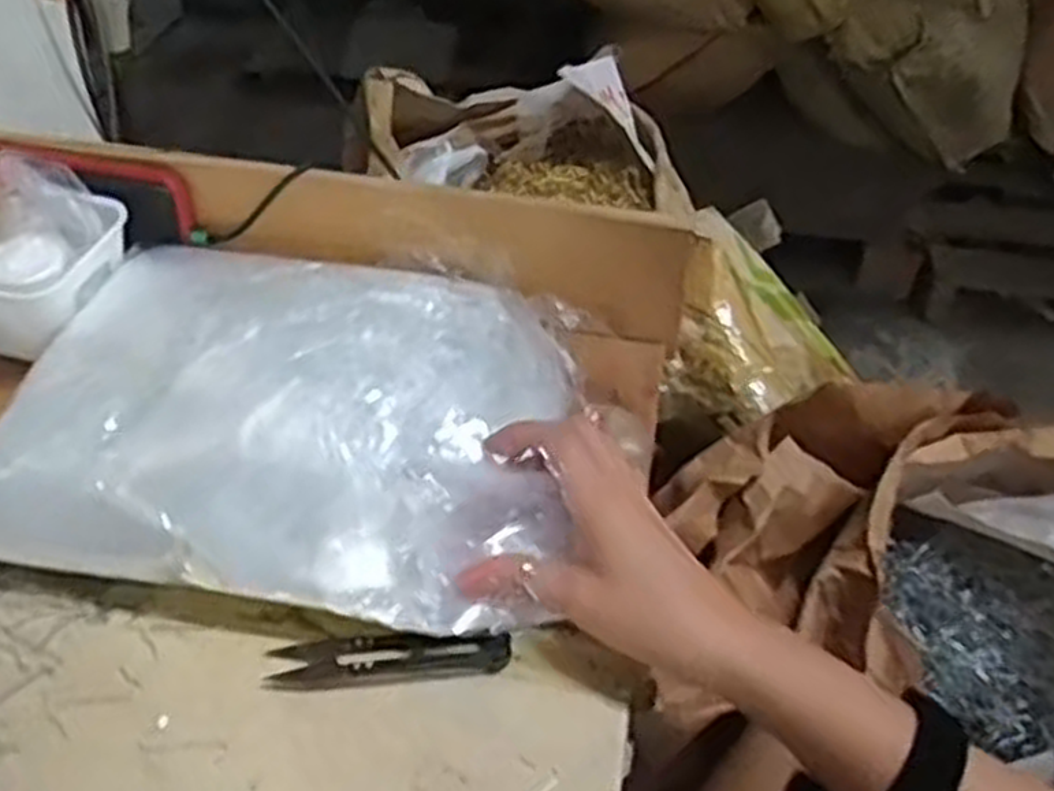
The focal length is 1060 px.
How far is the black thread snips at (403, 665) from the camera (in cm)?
46.8
